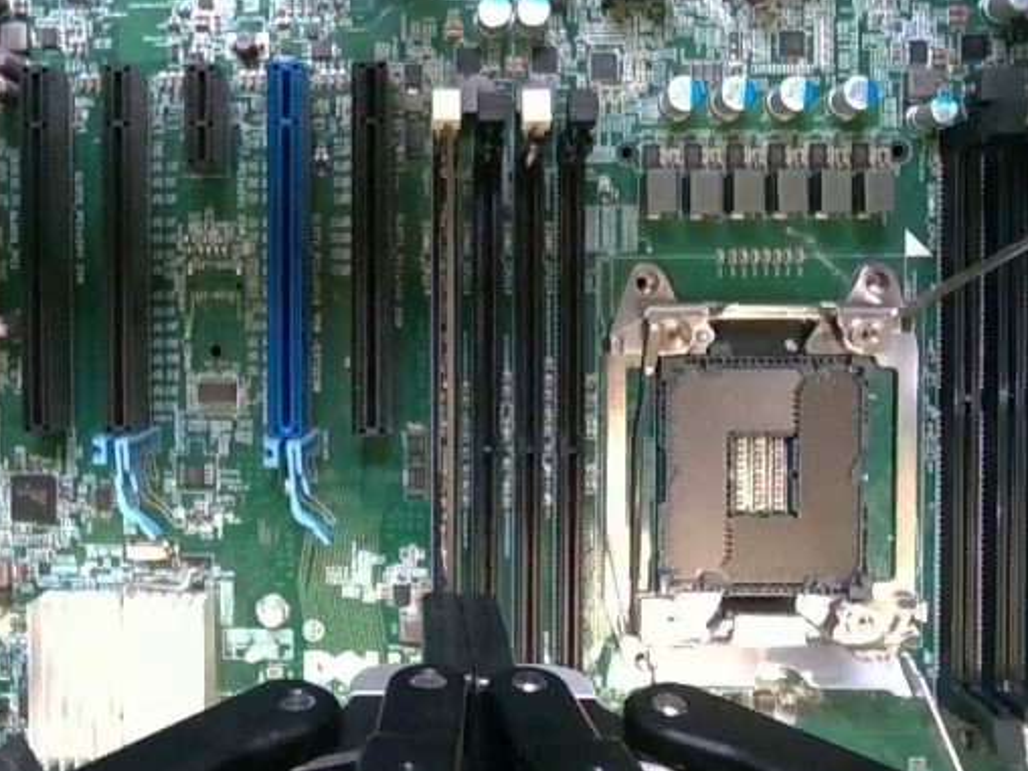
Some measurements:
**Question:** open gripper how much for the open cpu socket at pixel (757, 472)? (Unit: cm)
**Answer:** 7.7 cm

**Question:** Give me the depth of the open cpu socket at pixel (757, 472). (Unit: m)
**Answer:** 0.196 m

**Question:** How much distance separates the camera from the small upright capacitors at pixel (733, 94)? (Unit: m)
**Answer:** 0.188 m

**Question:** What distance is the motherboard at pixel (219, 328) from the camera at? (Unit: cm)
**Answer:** 20.2 cm

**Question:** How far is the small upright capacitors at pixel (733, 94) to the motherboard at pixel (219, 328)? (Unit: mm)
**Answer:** 138 mm

